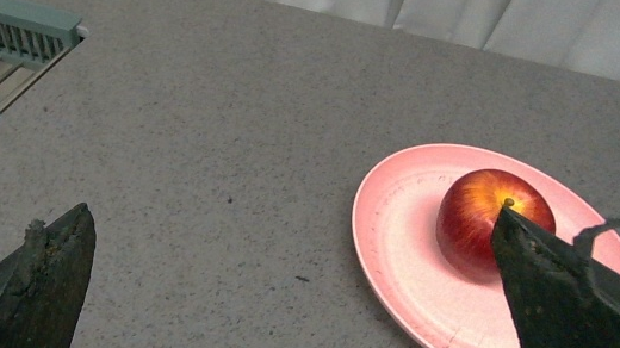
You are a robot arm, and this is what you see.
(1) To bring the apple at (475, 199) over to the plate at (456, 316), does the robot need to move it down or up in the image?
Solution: down
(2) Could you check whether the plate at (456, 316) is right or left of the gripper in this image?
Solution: right
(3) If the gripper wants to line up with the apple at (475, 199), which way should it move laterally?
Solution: right
